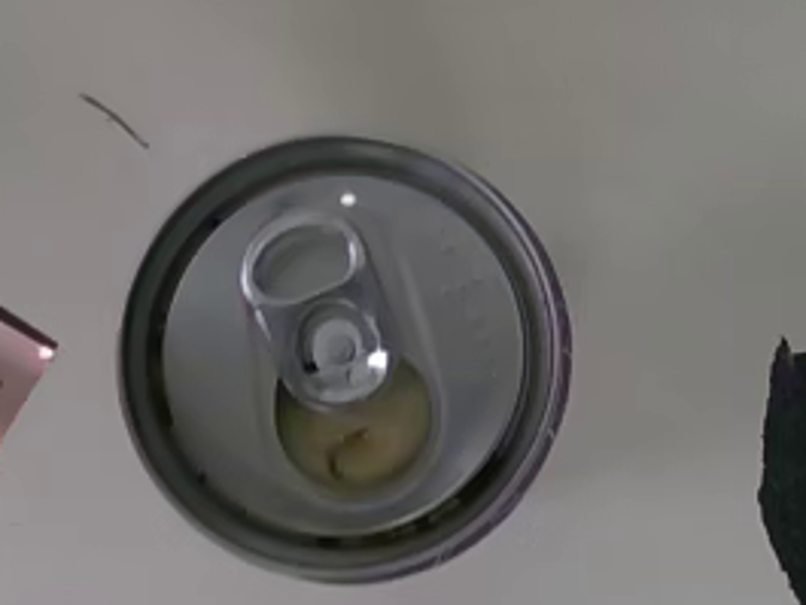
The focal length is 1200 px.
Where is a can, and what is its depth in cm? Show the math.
Position in the image: (342, 348)
Opposite edges: (131, 289), (555, 430)
Apparent size = √((555 - 131)² + (430 - 289)²) = 447 px
Physical size ≈ 10.9 cm
Distance from the camera = focal length × physical size / apparent size = 1200 × 10.9 / 447 = 29.3 cm
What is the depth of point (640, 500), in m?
0.287
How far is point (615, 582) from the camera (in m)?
0.285
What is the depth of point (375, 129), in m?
0.301
